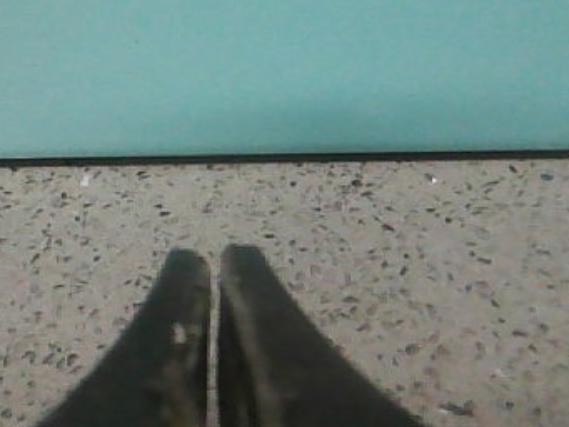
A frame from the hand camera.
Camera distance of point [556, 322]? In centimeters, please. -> 17.7 centimeters
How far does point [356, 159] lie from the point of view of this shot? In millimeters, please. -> 214 millimeters
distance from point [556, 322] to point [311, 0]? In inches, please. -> 3.3 inches
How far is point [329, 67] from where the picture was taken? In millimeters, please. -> 190 millimeters
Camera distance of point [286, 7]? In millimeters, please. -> 178 millimeters
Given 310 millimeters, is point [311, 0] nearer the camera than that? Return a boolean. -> true
